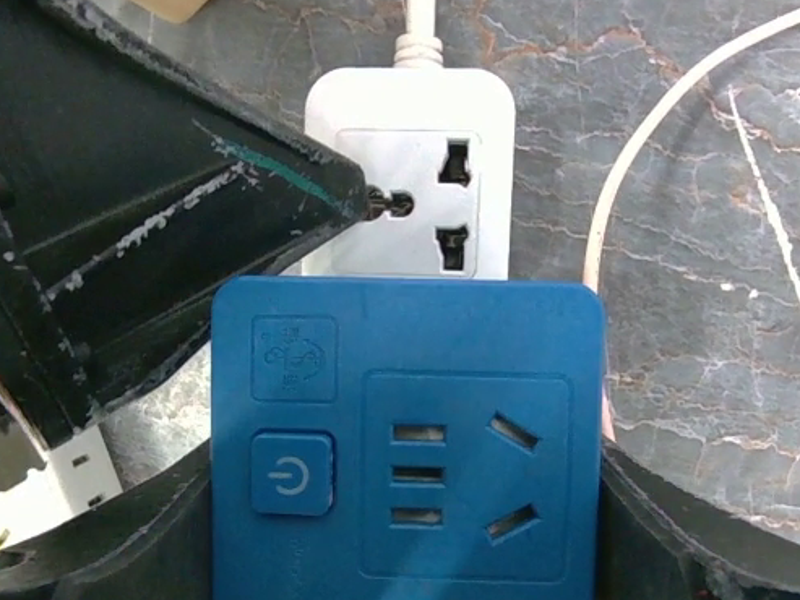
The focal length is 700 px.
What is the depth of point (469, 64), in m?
0.19
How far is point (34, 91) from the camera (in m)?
0.10
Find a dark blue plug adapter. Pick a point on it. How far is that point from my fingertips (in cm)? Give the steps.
Where the fingertips would meet: pixel (409, 430), depth ≈ 15.0 cm
Dark blue plug adapter: pixel (408, 390), depth ≈ 10.7 cm
Ahead = object depth − fingertip depth = 10.7 − 15.0 = -4.3 cm
Right of the fingertips ≈ 0.0 cm
Down from the fingertips ≈ -1.1 cm
Total distance = √(ahead² + right² + down²) = √((-4.3)² + 0.0² + (-1.1)²) = 4.4 cm
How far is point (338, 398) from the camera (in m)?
0.11
